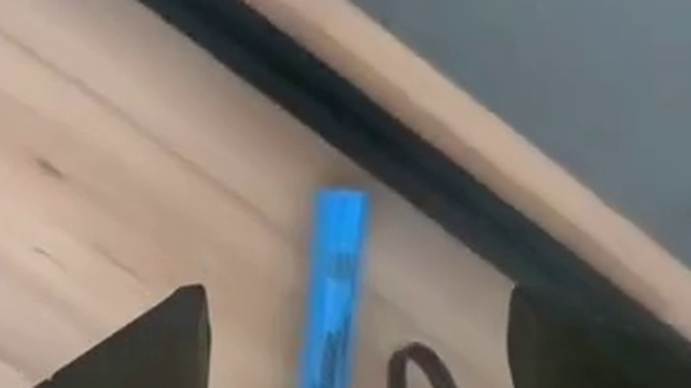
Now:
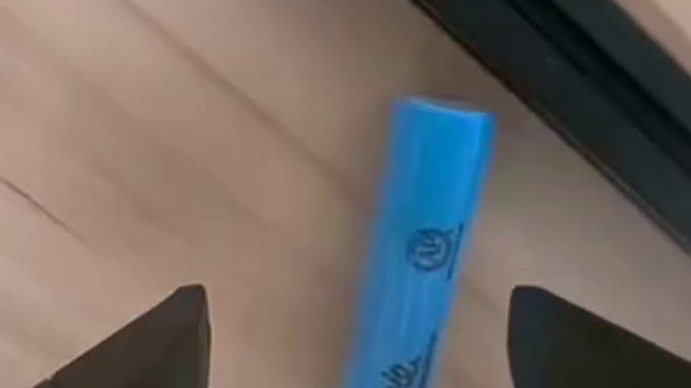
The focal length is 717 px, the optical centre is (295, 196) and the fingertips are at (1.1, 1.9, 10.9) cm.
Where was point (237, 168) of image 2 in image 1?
[229, 233]
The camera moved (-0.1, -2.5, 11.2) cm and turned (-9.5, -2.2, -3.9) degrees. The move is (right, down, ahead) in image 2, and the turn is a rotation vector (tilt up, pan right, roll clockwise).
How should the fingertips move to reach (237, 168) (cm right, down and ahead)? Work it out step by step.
Same point in image 1: (229, 233)
Lens distortion: small
Corrected for the turn = (229, 233) rotated by (9.5, 2.2, 3.9) degrees = (258, 110)
Parallax in y = 110 - 168 = -58 px
Pixels from centre = 110 - 196 = -86 px
Depth = (focal length × move down - pixels from centre × move ahead) / parallax = (717 × (-2.5) - (-86) × 11.2) / (-58) = (-1792.5 - (-963.2)) / (-58) = -829.3 / (-58) = 14.3 cm
Right of the camera = (x - centre x) × depth / focal length = (237 - 295) × 14.3 / 717 = -1.2 cm
Down from the camera = (y - centre y) × depth / focal length = (168 - 196) × 14.3 / 717 = -0.6 cm
From the fingertips = (right, down, depth) - fingertips = (-1.2, -0.6, 14.3) - (1.1, 1.9, 10.9) = (-2.3, -2.5, 3.4) cm
Between the fingers? no
